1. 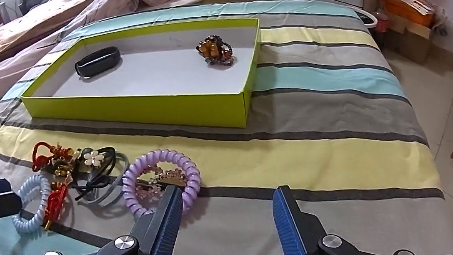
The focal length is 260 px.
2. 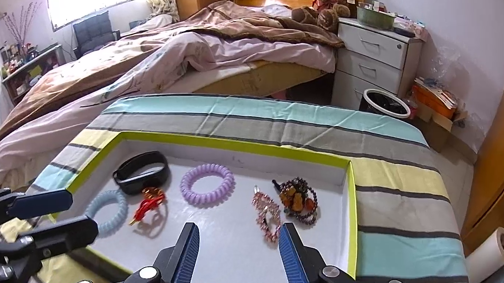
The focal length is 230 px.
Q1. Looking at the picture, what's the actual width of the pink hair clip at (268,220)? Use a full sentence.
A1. The span of the pink hair clip at (268,220) from edge to edge is 0.8 in.

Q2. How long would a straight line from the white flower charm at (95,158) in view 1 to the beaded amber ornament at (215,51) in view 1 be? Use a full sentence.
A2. The white flower charm at (95,158) in view 1 and the beaded amber ornament at (215,51) in view 1 sit about 6.5 in from each other.

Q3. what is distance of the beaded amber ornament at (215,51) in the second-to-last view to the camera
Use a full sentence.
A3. Measured from the camera, the beaded amber ornament at (215,51) in the second-to-last view is 10.6 in away.

